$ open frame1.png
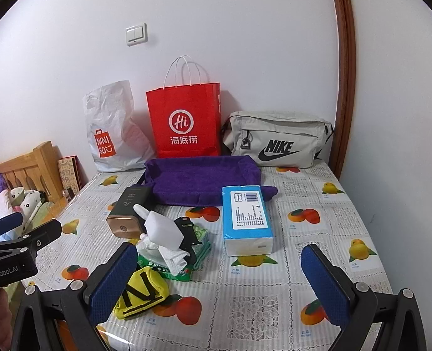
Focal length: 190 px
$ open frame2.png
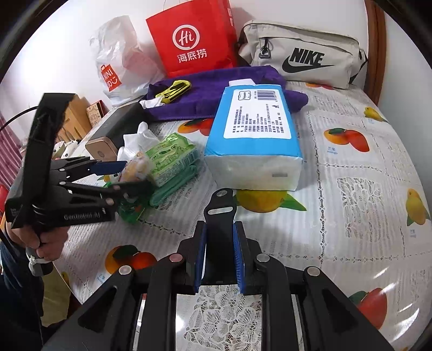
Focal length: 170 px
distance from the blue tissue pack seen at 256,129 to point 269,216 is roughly 9 centimeters
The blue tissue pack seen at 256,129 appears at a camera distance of 15 centimeters.
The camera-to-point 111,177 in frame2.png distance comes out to 21 centimeters.
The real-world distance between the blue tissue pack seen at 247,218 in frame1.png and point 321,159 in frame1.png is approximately 51 centimeters.
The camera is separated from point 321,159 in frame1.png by 69 centimeters.
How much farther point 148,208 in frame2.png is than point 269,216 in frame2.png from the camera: 3 centimeters.
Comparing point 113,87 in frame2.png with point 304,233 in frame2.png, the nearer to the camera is point 304,233 in frame2.png.
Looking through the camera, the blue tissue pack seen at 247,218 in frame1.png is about 35 centimeters away.
